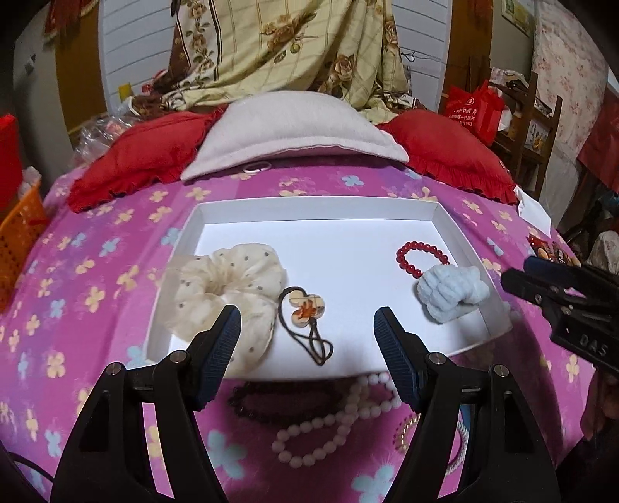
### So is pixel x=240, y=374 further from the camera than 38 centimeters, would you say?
no

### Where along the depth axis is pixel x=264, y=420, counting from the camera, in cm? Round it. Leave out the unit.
15

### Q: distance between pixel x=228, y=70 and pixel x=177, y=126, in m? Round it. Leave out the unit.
0.51

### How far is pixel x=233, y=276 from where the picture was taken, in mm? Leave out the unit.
206

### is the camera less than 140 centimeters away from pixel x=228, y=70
yes

